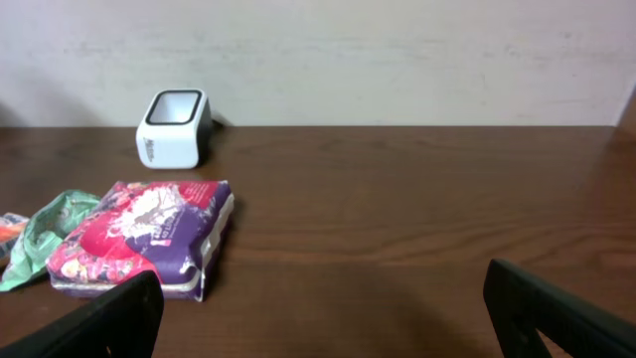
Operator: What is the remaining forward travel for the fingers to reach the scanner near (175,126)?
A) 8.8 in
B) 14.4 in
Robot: B
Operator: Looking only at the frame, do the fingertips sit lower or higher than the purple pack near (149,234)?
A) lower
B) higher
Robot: A
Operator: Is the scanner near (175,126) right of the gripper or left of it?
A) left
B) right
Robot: A
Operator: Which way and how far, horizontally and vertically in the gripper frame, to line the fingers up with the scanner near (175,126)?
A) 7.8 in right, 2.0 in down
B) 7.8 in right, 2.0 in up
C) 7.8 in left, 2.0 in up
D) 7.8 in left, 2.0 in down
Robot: D
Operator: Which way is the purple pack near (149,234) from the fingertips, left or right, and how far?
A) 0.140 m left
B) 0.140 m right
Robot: A
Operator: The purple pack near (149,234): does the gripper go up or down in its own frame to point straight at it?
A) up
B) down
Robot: B
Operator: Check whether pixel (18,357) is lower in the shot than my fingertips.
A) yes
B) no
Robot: A
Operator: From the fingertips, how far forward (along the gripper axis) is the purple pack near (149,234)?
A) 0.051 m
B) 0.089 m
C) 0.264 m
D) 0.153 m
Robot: D
